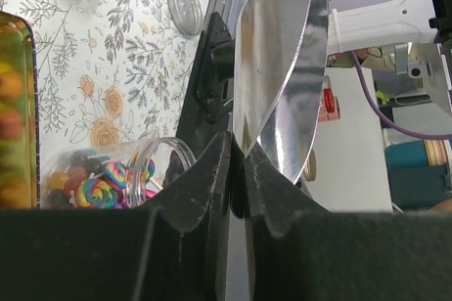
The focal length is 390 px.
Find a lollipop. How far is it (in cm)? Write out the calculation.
Location: (94, 193)
Edges: (75, 193), (117, 193)
Apparent size = 117 − 75 = 42 px
True size ≈ 3.3 cm
Distance from the camera = focal length × true size / apparent size = 390 × 3.3 / 42 = 30.6 cm
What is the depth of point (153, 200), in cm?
8.4
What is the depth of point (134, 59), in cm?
44.6
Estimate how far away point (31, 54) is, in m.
0.251
